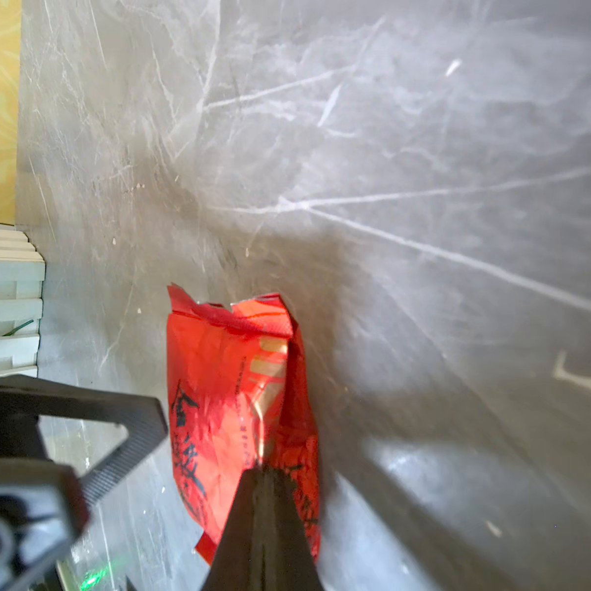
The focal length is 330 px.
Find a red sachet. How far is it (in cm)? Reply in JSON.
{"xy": [242, 419], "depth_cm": 9.7}
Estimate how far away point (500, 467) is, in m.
0.077
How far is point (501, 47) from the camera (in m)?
0.076
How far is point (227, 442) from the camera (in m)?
0.101
